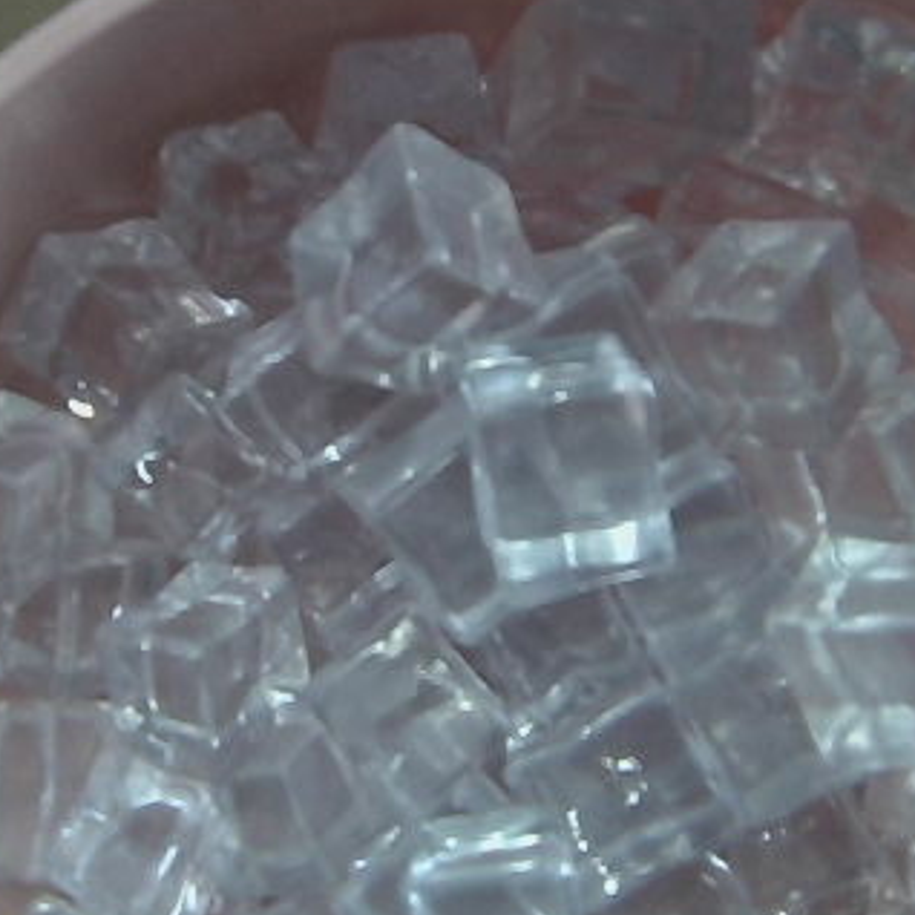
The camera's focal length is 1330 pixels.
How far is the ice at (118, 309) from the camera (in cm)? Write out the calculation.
Actual size ≈ 2.5 cm
Opposite edges: (51, 382), (177, 247)
Size in the image = √((177 - 51)² + (382 - 247)²) = 185 px
Distance = focal length · actual size / size in the image = 1330 · 2.5 / 185 = 18.0 cm
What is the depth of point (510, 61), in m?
0.171
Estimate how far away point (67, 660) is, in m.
0.187
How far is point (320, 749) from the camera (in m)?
0.183
